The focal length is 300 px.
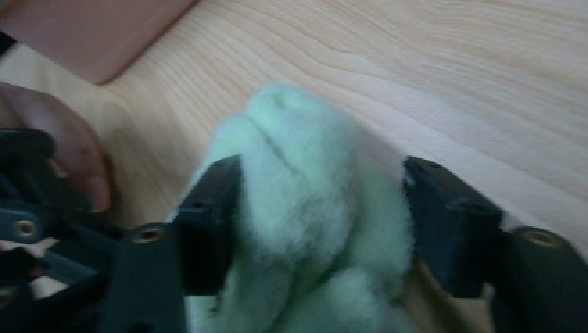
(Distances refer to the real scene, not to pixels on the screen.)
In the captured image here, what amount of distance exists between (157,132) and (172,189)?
0.155ft

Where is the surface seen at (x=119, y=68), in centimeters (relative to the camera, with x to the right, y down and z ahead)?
(-13.5, -7.6, 23.3)

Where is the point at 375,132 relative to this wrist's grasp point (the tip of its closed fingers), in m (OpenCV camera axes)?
(0.025, -0.021, 0.013)

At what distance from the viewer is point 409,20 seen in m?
0.144

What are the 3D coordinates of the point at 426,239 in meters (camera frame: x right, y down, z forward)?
(0.035, 0.019, 0.080)

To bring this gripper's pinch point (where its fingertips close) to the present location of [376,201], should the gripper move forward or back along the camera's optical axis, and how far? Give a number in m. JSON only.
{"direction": "back", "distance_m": 0.025}

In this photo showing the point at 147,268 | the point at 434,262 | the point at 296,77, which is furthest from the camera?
the point at 296,77

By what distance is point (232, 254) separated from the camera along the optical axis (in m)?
0.077

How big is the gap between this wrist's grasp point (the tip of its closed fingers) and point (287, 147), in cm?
3.1

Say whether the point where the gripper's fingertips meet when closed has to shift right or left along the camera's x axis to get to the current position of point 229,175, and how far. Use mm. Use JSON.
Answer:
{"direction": "left", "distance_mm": 26}

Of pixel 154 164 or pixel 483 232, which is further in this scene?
pixel 154 164

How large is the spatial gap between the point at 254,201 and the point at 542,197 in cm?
8.8

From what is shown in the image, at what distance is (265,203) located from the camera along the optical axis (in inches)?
3.08

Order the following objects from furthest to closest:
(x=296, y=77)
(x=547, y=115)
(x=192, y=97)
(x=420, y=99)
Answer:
(x=192, y=97)
(x=296, y=77)
(x=420, y=99)
(x=547, y=115)

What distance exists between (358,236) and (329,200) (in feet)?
0.045

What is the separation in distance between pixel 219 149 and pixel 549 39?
12.9cm

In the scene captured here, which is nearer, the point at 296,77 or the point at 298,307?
the point at 298,307

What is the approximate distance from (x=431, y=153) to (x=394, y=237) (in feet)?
0.148

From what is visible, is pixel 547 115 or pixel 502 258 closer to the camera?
pixel 502 258

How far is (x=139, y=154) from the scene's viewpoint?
18.3 centimetres

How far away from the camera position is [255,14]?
0.650 feet

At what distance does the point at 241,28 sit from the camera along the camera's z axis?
0.647 ft

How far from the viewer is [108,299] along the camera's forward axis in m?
0.049

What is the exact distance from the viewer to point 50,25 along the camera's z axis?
0.192 meters

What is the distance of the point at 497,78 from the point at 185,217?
0.398 feet

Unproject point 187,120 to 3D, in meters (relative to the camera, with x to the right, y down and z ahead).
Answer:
(-0.063, -0.027, 0.179)

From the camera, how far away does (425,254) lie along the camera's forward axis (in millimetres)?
81
